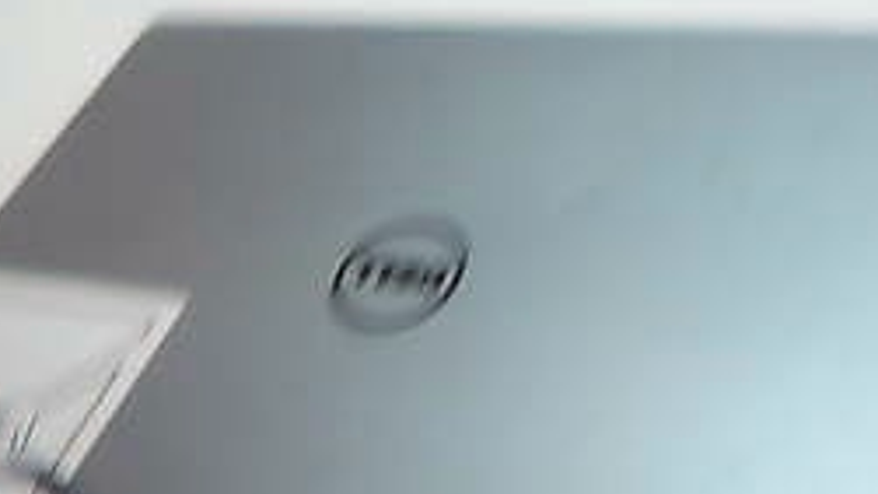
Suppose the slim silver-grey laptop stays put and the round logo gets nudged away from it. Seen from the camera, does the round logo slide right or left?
Left
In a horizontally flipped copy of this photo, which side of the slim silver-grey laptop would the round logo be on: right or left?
Right
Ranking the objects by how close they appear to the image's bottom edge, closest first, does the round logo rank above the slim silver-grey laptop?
No
